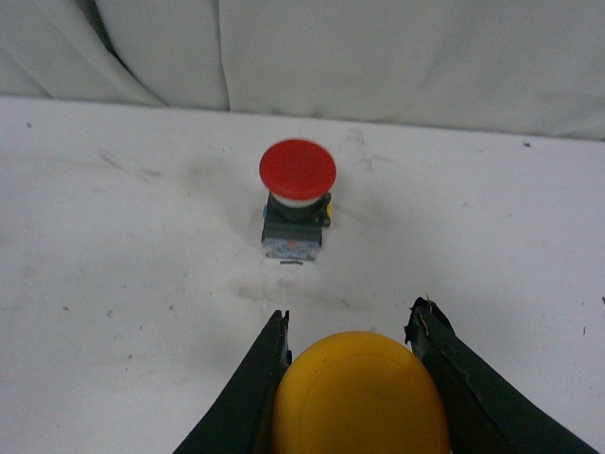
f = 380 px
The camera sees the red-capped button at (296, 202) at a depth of 7.4 in.
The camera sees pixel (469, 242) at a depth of 10.3 in.
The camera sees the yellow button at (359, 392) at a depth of 2.9 in.
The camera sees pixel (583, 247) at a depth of 10.5 in.
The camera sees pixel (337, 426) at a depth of 2.8 in.
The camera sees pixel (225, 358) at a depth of 8.3 in.
